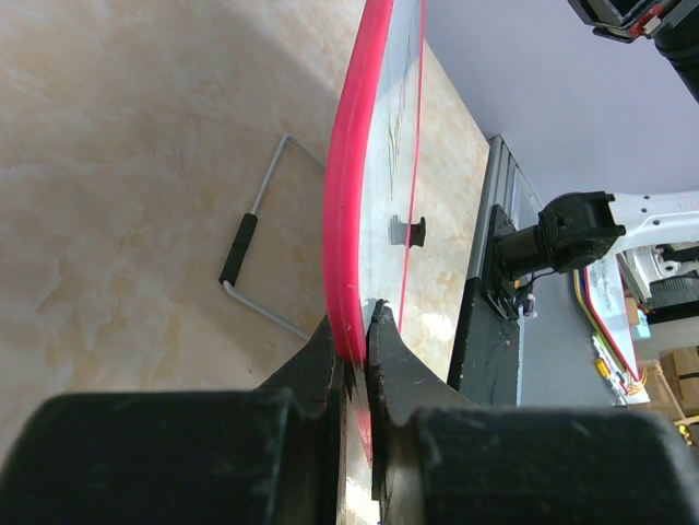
Input: What's the left-right separation from the fingertips to the black grip seen at 246,230?
Output: 73 millimetres to the left
Input: what is distance of the black grip seen at 246,230 to the camera
Output: 279 millimetres
